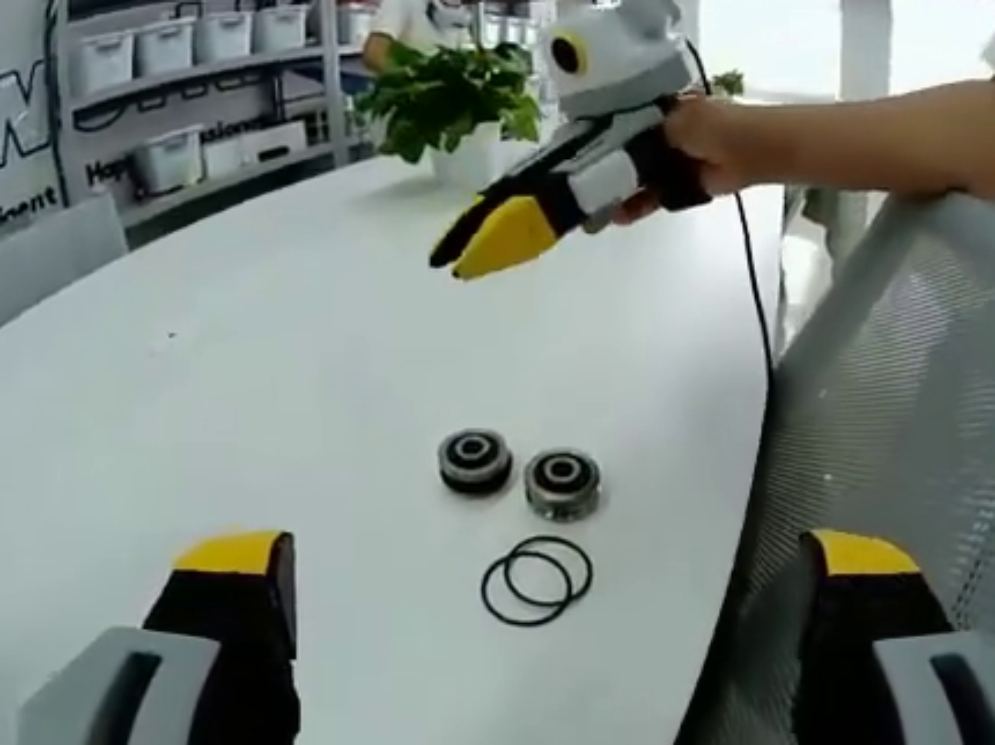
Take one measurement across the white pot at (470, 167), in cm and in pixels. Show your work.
Actual size ≈ 13.9 cm
Opposite edges: (437, 179), (499, 148)
Size in pixels = √((499 - 437)² + (179 - 148)²) = 69 px
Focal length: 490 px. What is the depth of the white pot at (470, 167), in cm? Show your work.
Depth = focal length · actual size / size in pixels = 490 · 13.9 / 69 = 98.7 cm
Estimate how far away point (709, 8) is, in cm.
475.3
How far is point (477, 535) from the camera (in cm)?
24.3
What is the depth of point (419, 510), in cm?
25.7
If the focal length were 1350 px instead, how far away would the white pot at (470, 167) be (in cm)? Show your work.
Depth = focal length · actual size / size in pixels = 1350 · 13.9 / 69 = 272.0 cm
